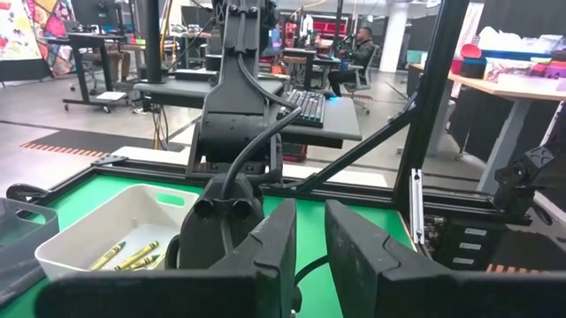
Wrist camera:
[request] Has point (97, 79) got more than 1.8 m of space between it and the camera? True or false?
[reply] true
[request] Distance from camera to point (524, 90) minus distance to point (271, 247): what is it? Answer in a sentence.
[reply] Taking point (271, 247) as the reference, point (524, 90) is farther away by 1.57 m.
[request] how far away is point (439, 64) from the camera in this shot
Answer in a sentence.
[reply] From where the picture was taken, point (439, 64) is about 0.51 m away.
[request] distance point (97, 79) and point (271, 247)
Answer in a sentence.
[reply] Taking depth into account, point (97, 79) and point (271, 247) are 5.19 m apart.
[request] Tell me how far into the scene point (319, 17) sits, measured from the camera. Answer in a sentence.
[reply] The estimated depth of point (319, 17) from the camera is 4.55 m.
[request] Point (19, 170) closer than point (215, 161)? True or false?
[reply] false
